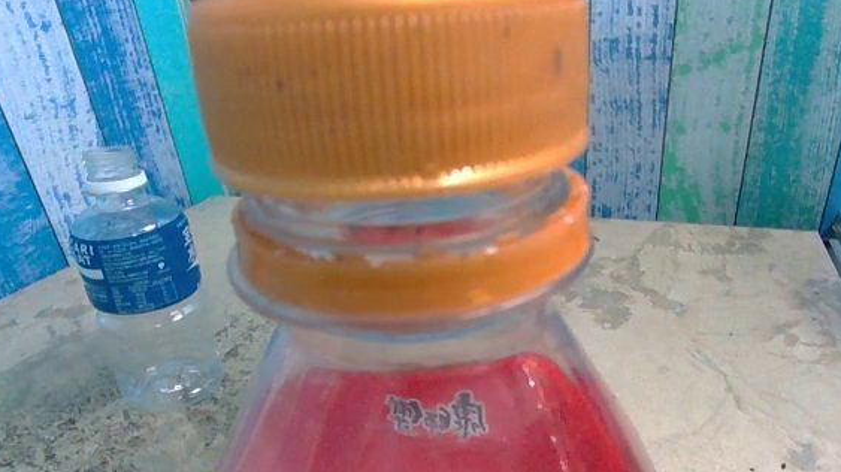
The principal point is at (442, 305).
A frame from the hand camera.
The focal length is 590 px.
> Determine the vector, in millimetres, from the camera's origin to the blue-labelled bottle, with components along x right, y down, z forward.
(-169, -35, 317)
